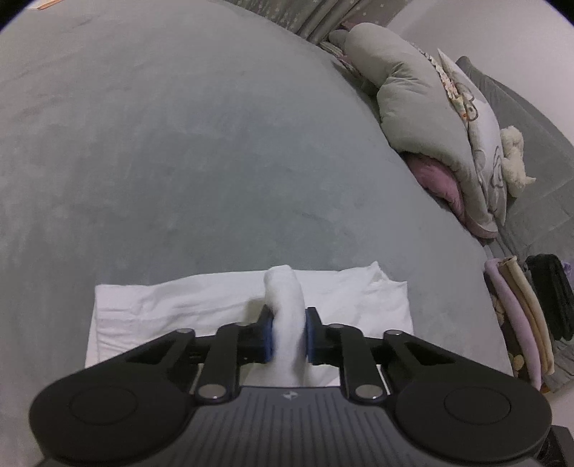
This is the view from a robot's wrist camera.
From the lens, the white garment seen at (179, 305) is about 14.3 centimetres away.
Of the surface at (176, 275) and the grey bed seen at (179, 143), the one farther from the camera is the grey bed seen at (179, 143).
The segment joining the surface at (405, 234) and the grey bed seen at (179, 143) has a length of 35.4 centimetres.
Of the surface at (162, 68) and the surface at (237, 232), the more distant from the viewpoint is the surface at (162, 68).
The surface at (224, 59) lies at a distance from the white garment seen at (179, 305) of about 44.9 centimetres.
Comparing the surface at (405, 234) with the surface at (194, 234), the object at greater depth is the surface at (405, 234).
